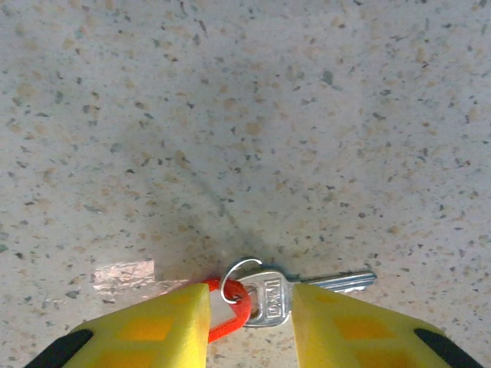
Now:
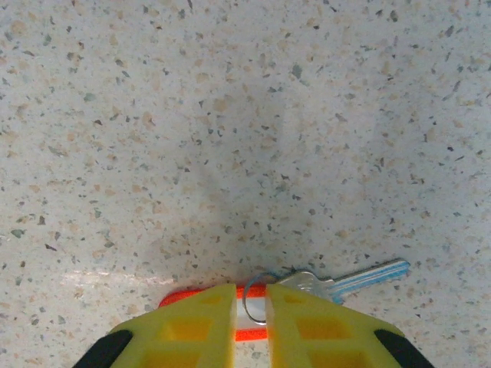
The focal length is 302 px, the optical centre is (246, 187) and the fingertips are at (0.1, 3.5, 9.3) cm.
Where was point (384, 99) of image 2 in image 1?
[422, 88]
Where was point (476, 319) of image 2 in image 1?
out of view
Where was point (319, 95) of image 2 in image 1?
[354, 97]
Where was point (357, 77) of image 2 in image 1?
[391, 70]
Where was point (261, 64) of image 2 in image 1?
[289, 77]
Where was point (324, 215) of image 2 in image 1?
[374, 216]
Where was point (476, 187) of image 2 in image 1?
out of view
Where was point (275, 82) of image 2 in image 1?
[306, 93]
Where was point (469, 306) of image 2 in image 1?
out of view
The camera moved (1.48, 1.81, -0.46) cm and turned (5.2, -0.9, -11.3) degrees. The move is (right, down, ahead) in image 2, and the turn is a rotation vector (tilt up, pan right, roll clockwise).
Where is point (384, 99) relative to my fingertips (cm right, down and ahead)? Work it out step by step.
Match in image 1: (422, 88)
Lens distortion: small
Without the rotation = (422, 88) rotated by (-5.2, 0.9, 11.3) degrees = (438, 153)
Shift in x = 438 - 384 = 54 px
Pixels from centre = 438 - 246 = 192 px
Depth = (focal length * move right - pixels from centre * move ahead) / shift = (302 * 1.48 - 192 * (-0.46)) / 54 = (446.96 - (-88.32)) / 54 = 535.28 / 54 = 9.9 cm
Right of the camera = (x - centre x) * depth / focal length = (384 - 246) * 9.9 / 302 = 4.5 cm
Down from the camera = (y - centre y) * depth / focal length = (99 - 187) * 9.9 / 302 = -2.9 cm
From the fingertips = (right, down, depth) - fingertips = (4.5, -2.9, 9.9) - (0.1, 3.5, 9.3) = (4.4, -6.4, 0.6) cm
Between the fingers? no
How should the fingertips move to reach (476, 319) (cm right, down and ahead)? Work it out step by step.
Match in image 1: out of view, so can't triangulate
Estimated depth ~ 11.5 cm
Right of the camera ~ 8.9 cm
Down from the camera ~ 5.1 cm
From the fingertips = (right, down, depth) - fingertips = (8.9, 5.1, 11.5) - (0.1, 3.5, 9.3) = (8.8, 1.6, 2.2) cm
Between the fingers? no
